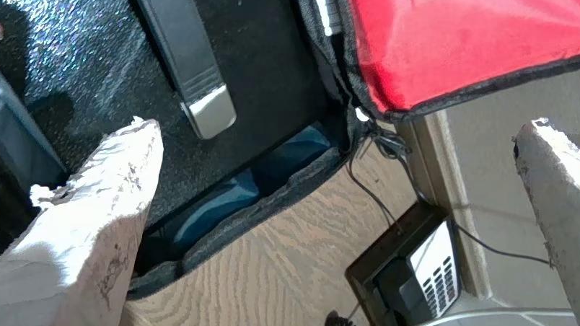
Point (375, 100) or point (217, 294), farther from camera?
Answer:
Point (217, 294).
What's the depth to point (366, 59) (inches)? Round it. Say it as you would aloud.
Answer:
Twelve inches.
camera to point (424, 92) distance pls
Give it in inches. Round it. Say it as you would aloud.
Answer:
Twelve inches.
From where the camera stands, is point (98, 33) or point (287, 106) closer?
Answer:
Point (98, 33).
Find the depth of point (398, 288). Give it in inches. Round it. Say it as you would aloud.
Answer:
Twenty-three inches.
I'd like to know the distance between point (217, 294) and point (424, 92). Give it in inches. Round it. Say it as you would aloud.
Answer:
Thirteen inches.
